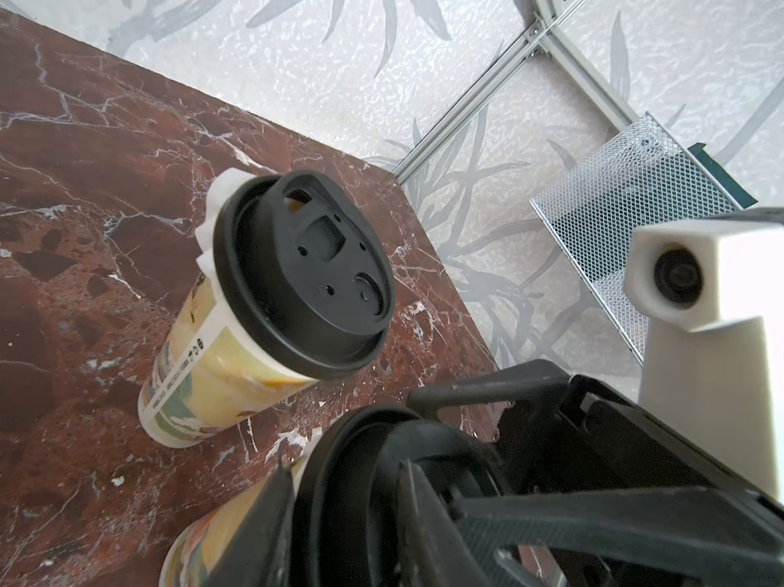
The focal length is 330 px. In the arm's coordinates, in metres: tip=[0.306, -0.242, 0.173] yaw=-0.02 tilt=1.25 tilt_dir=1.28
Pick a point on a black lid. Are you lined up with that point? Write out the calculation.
Black lid: at (304, 273)
Spot straight below the gripper: (344, 484)
Offset right in the picture ≈ -0.022 m
Offset up in the picture ≈ 0.060 m
Picture right, in the arm's axes = (cos(yaw), sin(yaw)) = (cos(-0.02), sin(-0.02)) = (1.000, -0.020)
Picture up, in the arm's axes = (-sin(yaw), cos(yaw)) = (0.020, 1.000)
Move = offset right * picture right + offset up * picture up = -0.022 * (1.000, -0.020) + 0.060 * (0.020, 1.000) = (-0.021, 0.060) m
Target = tip + move = (0.306, -0.242) + (-0.021, 0.060) = (0.285, -0.182) m
Distance to move = sqrt((-0.021)^2 + 0.060^2) = 0.064 m
Lined up (within 0.02 m)? 0.064 >= 0.02, so no
